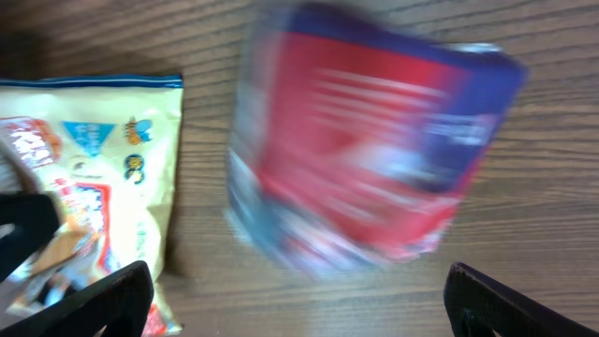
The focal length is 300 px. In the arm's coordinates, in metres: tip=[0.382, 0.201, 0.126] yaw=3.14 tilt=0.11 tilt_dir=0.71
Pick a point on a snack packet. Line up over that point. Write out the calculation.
Snack packet: at (372, 106)
Spot straight below the gripper: (312, 137)
Error right in the picture ≈ 0.036 m
Error up in the picture ≈ 0.022 m
Picture right, in the arm's axes = (cos(yaw), sin(yaw)) = (cos(3.14), sin(3.14)) = (-1.000, 0.002)
Picture up, in the arm's axes = (-sin(yaw), cos(yaw)) = (-0.002, -1.000)
Move = error right × picture right + error up × picture up = 0.036 × (-1.000, 0.002) + 0.022 × (-0.002, -1.000) = (-0.036, -0.022) m
Goal = tip + move = (0.382, 0.201) + (-0.036, -0.022) = (0.346, 0.179) m
Length of the move = √((-0.036)² + (-0.022)²) = 0.042 m
Lined up to begin with (within 0.02 m)? 0.042 ≥ 0.02, so no
